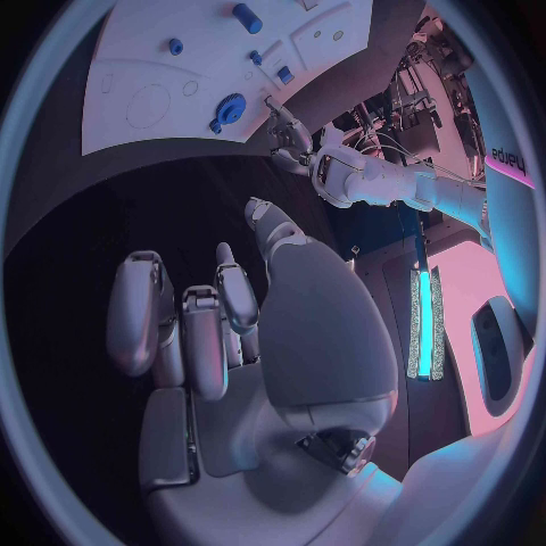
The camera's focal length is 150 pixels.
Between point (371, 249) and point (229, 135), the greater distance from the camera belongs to point (371, 249).
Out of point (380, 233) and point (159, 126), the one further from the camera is point (380, 233).
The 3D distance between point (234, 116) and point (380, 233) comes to 3.519 m.
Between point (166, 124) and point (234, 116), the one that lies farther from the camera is point (234, 116).
